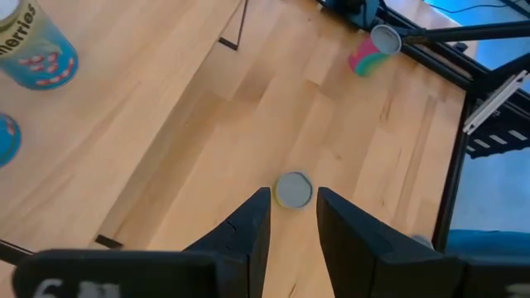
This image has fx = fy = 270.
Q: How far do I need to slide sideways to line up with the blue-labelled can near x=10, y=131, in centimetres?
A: Left by 26.3 cm.
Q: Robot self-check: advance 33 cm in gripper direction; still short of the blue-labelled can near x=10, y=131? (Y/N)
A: N.
